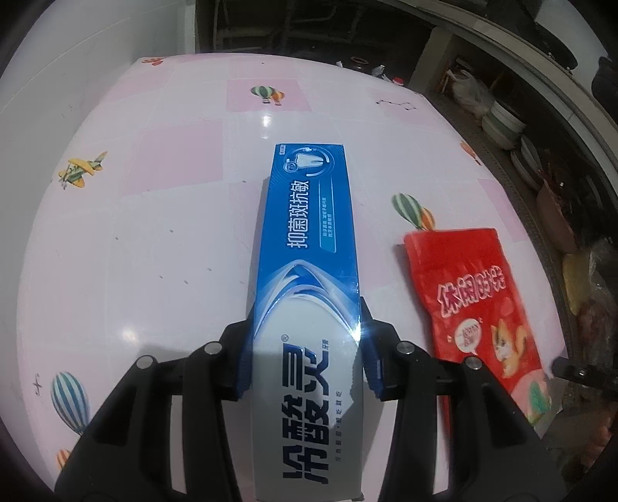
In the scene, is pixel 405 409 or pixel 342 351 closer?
pixel 405 409

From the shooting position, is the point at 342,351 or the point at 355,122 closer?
the point at 342,351

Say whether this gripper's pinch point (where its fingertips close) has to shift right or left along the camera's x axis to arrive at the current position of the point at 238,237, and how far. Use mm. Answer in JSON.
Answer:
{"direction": "left", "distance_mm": 43}

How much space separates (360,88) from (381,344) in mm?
343

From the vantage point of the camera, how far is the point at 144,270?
4.48 inches

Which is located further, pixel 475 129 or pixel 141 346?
pixel 475 129

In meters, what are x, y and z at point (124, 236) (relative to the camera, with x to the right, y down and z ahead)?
(-0.120, -0.006, 0.120)

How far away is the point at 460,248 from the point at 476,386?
12.7cm

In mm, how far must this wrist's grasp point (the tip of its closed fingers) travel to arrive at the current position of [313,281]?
37

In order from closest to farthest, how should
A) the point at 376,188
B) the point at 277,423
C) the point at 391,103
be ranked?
the point at 277,423
the point at 376,188
the point at 391,103

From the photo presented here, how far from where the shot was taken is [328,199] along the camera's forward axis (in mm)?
121

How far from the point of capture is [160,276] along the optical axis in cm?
11.5

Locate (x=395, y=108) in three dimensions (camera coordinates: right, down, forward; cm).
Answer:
(12.0, -19.3, 27.8)

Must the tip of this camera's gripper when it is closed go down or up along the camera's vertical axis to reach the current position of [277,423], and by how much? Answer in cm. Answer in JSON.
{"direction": "down", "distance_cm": 3.1}

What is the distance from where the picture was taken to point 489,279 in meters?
0.146

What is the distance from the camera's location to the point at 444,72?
649 millimetres

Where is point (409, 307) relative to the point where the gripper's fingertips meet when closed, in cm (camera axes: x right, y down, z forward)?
(6.3, 0.4, 0.7)

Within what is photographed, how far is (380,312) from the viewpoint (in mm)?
132

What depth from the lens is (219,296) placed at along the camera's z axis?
119 mm

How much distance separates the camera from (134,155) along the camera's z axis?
0.498ft

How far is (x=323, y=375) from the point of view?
81mm

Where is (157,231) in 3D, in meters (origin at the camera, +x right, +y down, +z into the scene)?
(-0.095, -0.009, 0.127)

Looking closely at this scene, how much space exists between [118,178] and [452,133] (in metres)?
0.420

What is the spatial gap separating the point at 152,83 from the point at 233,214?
0.275 meters

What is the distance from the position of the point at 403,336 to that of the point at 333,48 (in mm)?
1394

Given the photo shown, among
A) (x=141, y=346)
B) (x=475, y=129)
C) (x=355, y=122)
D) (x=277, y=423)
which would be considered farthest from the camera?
(x=475, y=129)

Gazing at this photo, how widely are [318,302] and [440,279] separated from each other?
9.3 centimetres
